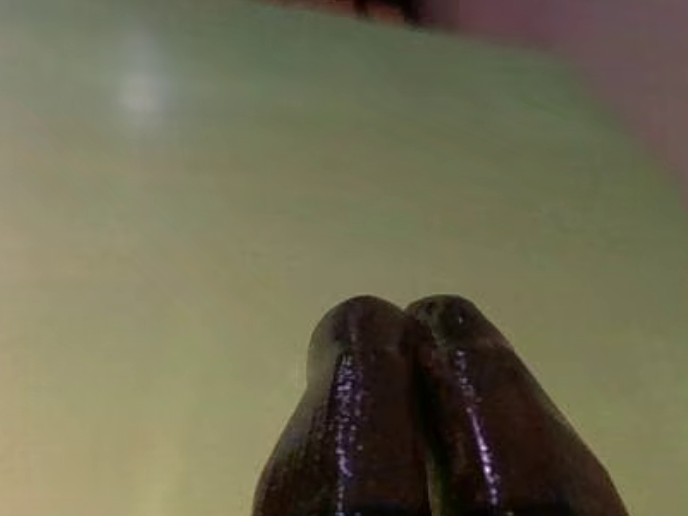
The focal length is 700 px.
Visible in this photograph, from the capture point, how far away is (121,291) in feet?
0.81

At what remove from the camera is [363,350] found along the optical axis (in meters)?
0.07

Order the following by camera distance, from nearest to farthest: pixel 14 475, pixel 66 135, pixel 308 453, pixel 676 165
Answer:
pixel 308 453
pixel 14 475
pixel 66 135
pixel 676 165

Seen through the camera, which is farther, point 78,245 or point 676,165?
point 676,165

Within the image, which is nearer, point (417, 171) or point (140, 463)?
point (140, 463)

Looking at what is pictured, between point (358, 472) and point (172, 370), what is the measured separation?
0.561 feet

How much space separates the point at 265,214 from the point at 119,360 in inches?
4.07

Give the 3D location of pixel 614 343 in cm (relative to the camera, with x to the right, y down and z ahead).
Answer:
(11.2, 3.5, 28.6)

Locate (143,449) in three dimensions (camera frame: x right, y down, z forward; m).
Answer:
(-0.057, 0.055, 0.196)

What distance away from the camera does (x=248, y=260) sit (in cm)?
27.5

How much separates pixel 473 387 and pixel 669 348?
0.835ft

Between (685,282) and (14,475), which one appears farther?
(685,282)

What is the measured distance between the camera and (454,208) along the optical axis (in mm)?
342

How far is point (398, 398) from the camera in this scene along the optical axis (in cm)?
7.0

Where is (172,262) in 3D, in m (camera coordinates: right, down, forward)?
(-0.065, 0.002, 0.264)

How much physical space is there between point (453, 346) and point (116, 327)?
0.585 ft

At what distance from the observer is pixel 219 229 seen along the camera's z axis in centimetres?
28.6

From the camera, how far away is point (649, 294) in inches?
12.60

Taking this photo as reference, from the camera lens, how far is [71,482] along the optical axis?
0.603 ft

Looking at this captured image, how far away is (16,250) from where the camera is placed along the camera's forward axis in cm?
25.3

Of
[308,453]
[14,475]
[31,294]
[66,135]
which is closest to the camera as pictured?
[308,453]

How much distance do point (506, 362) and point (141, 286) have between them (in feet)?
0.65

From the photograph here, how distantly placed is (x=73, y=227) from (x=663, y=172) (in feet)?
1.13
